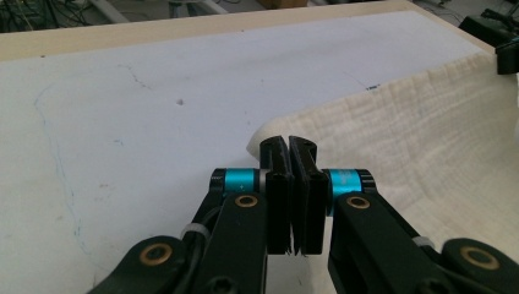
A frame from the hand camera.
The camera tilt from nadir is 42 deg.
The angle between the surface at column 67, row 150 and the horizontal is 0 deg.
